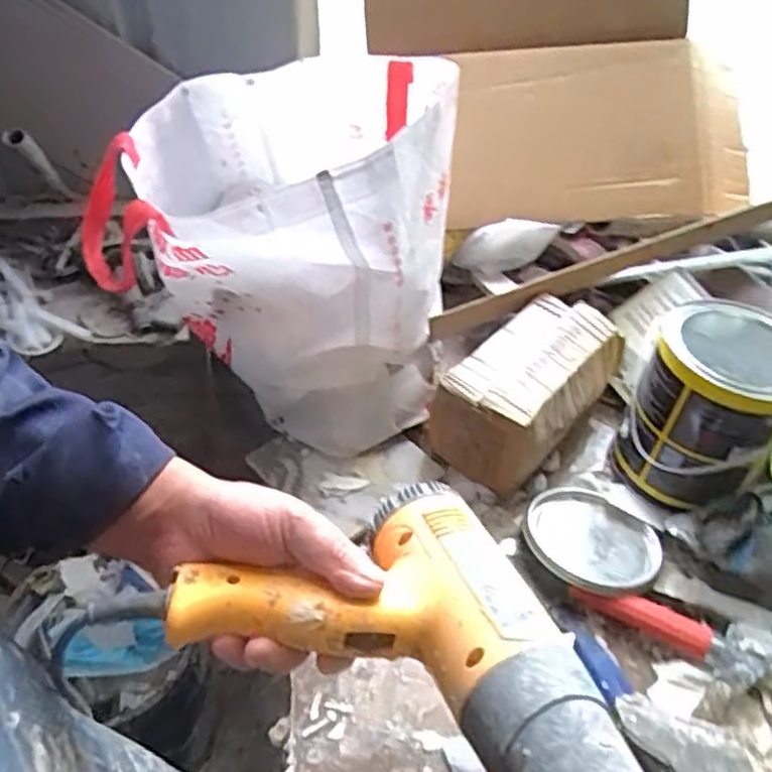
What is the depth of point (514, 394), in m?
0.73
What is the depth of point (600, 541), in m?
0.70
